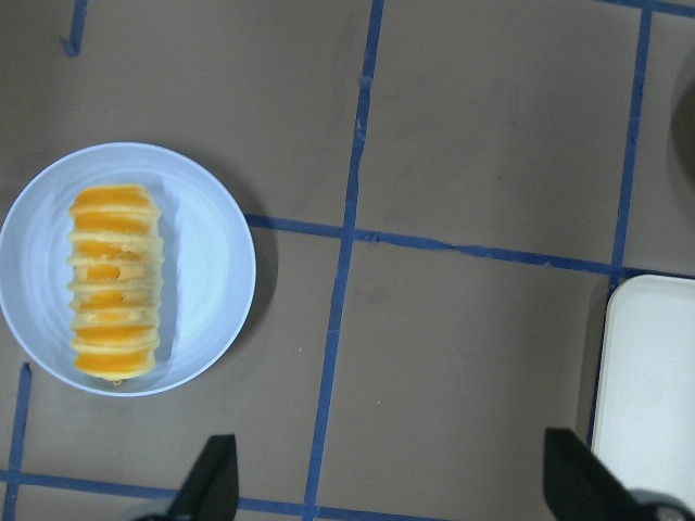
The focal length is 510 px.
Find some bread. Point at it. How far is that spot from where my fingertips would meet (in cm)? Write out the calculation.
Where the fingertips would meet: at (386, 442), depth ≈ 16.0 cm
Bread: at (116, 259), depth ≈ 37.6 cm
Ahead = object depth - fingertip depth = 37.6 - 16.0 = 21.6 cm
Right of the fingertips ≈ -18.5 cm
Down from the fingertips ≈ -5.8 cm
Straight-line distance = sqrt(ahead^2 + right^2 + down^2) = sqrt(21.6^2 + (-18.5)^2 + (-5.8)^2) = 29.0 cm
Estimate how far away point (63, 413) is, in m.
0.419
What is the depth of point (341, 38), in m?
0.429
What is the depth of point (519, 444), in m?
0.439
